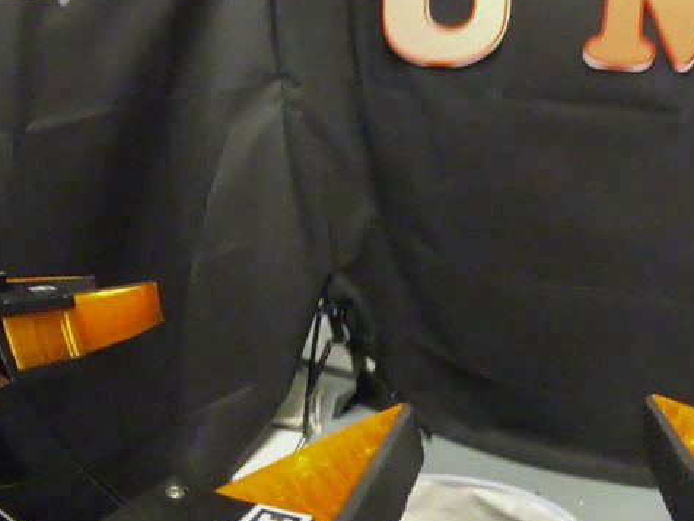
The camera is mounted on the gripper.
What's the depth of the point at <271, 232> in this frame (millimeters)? 1167 millimeters
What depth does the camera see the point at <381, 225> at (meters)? 1.137 meters
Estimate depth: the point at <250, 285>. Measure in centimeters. 118.0 centimeters
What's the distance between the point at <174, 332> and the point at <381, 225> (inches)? 24.2 inches
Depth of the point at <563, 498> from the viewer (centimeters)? 91.5 centimeters
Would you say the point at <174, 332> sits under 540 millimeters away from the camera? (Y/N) N
